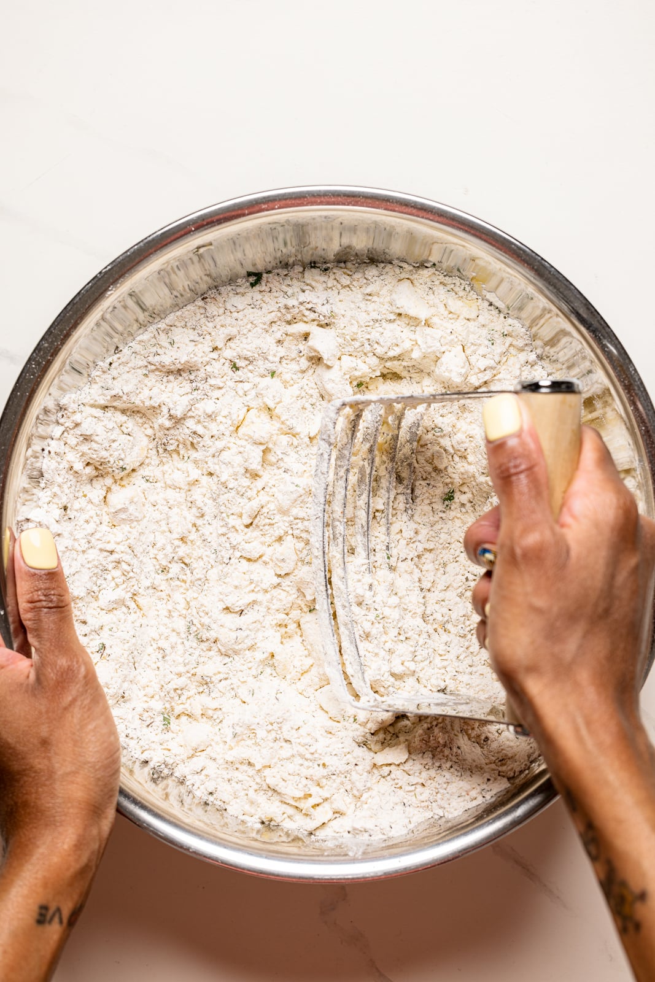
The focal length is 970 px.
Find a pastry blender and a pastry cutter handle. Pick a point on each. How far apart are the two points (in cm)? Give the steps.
Pastry blender: at (376, 535), depth ≈ 39.0 cm
Pastry cutter handle: at (555, 446), depth ≈ 28.4 cm
Gap in the image plane ≈ 5.6 cm
Depth gap = 39.0 − 28.4 = 10.6 cm
Straight-line distance = √(gap in the image plane² + depth gap²) = √(5.6² + 10.6²) = 12.0 cm
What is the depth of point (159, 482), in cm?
38.3
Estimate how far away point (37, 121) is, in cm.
42.3
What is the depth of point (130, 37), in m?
0.423
